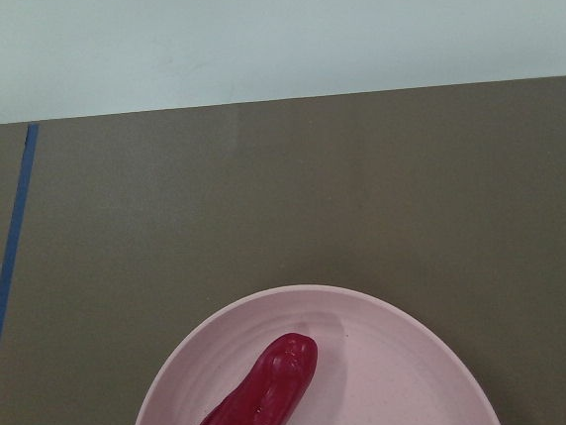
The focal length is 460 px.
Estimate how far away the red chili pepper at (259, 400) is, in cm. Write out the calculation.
Actual size ≈ 3.1 cm
Endpoints: (240, 383), (285, 422)
Size in pixels = √((285 − 240)² + (422 − 383)²) = 60 px
Distance = focal length × actual size ÷ size in pixels = 460 × 3.1 ÷ 60 = 23.8 cm
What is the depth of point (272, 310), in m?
0.26
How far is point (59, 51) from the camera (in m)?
0.50
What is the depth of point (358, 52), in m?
0.41
